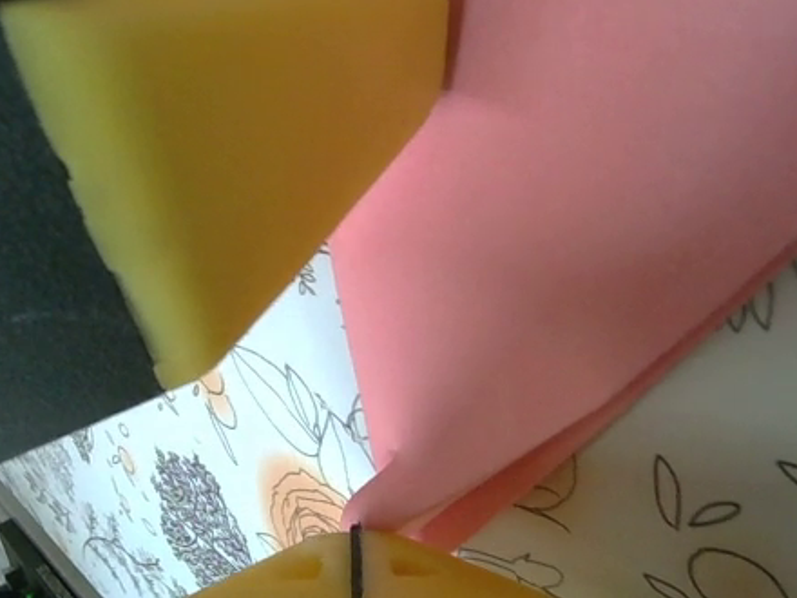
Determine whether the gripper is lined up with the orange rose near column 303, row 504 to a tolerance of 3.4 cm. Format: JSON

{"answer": true}

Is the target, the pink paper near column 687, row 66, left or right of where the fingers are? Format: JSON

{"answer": "right"}

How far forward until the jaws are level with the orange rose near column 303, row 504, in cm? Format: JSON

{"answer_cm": 3.1}

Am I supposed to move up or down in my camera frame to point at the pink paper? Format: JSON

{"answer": "up"}

